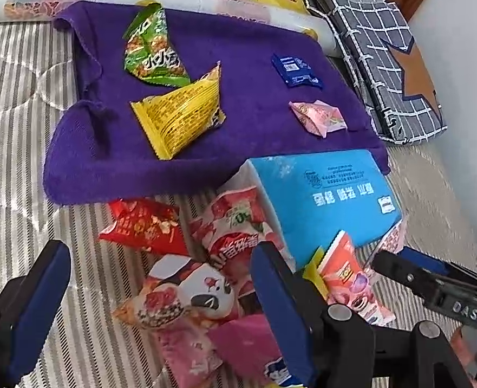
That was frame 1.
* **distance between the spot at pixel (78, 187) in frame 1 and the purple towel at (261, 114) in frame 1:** 0.210 metres
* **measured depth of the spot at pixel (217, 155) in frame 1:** 0.293 metres
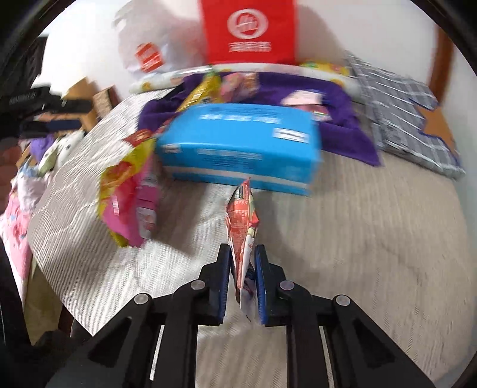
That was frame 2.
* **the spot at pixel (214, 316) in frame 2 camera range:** 0.063 metres
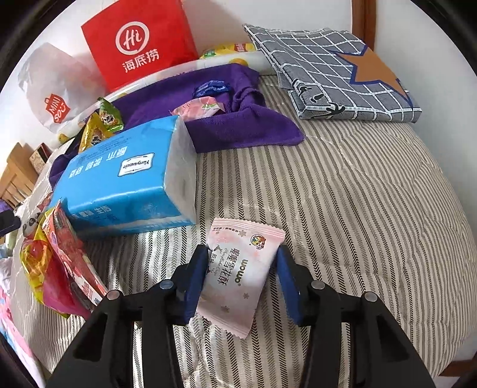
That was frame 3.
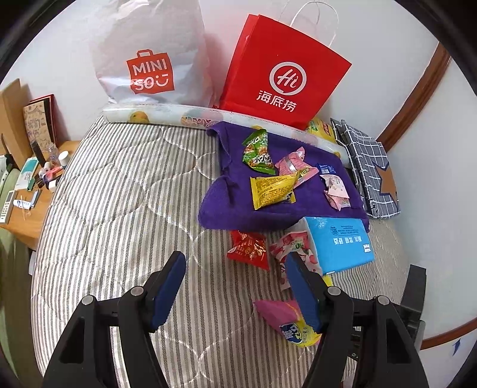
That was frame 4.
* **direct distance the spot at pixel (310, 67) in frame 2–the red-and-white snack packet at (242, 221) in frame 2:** 0.434 metres
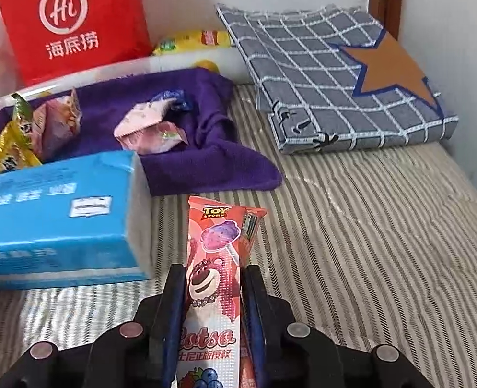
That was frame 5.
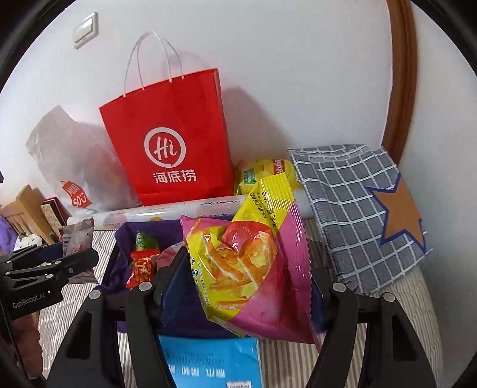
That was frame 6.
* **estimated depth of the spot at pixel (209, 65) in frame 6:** 0.298 metres
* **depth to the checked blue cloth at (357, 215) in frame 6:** 0.293 metres
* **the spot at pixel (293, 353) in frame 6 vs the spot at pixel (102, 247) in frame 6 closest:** the spot at pixel (293, 353) in frame 6
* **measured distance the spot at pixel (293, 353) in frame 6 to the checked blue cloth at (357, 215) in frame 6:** 0.258 metres
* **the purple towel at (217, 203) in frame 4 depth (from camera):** 0.232 metres
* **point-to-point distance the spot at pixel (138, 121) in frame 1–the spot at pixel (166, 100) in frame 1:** 0.035 metres
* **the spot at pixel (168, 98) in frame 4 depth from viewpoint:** 0.299 metres
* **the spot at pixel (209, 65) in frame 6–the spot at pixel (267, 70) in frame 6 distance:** 0.124 metres
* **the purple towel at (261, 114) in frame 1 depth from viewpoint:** 0.347 metres
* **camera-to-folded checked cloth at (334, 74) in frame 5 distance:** 0.351 metres
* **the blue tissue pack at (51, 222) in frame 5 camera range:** 0.152 metres
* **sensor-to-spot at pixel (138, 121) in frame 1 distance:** 0.271 metres
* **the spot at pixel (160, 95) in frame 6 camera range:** 0.229 metres
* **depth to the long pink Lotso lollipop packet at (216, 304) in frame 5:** 0.095 metres
